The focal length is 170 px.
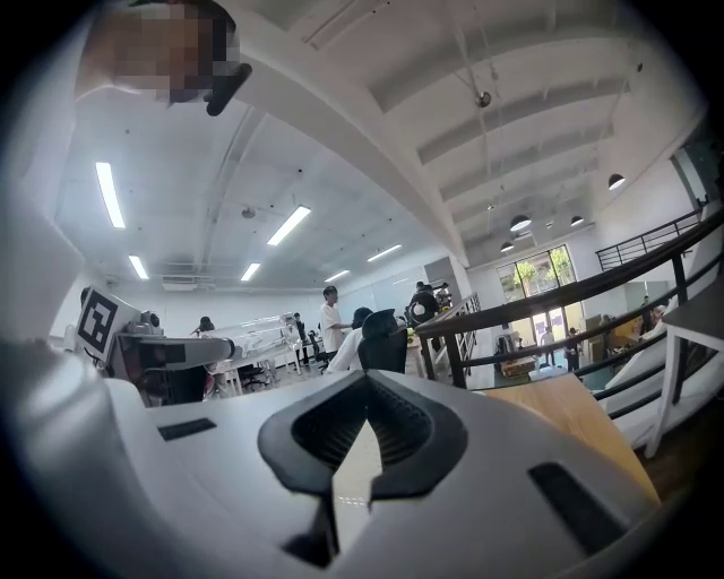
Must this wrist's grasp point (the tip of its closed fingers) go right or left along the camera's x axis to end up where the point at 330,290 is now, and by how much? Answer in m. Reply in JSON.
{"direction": "left", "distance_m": 0.540}

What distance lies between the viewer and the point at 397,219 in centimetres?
477.2

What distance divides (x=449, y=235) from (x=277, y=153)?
3116 mm

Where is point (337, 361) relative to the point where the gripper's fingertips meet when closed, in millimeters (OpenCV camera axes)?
(-217, 505, 1108)

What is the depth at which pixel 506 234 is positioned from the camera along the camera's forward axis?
4927 mm

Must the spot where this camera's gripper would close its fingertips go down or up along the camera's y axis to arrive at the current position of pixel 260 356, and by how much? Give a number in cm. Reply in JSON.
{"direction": "down", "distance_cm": 3.6}

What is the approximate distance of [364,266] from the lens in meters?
6.152

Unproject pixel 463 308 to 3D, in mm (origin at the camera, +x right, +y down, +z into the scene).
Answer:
(1413, 312, 2328)

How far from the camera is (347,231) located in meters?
4.762

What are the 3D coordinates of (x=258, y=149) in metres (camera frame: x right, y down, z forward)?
(-1.529, -1.927, 1.773)

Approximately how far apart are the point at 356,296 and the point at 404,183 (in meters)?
4.982

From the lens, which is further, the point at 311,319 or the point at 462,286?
the point at 311,319

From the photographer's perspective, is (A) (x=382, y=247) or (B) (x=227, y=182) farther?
(A) (x=382, y=247)

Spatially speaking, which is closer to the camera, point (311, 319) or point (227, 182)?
point (227, 182)

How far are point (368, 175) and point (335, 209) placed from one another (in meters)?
2.822

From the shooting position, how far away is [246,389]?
307.8 centimetres

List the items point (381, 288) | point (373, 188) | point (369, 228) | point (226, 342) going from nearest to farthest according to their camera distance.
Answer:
point (226, 342)
point (373, 188)
point (369, 228)
point (381, 288)

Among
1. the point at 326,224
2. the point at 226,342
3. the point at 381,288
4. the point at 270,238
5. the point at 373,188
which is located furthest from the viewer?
the point at 381,288

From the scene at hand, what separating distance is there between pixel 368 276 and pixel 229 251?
440.7cm

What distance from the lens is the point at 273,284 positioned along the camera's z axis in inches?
214.09

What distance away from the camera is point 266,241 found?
407.0 cm

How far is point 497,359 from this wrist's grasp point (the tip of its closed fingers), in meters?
0.894

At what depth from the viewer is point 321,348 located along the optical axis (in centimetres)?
462.1

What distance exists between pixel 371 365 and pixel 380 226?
459.4cm

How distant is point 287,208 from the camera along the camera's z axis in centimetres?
321.5

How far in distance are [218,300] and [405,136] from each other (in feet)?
19.937

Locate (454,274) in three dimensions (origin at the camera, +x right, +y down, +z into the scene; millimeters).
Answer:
(2564, -380, 4745)
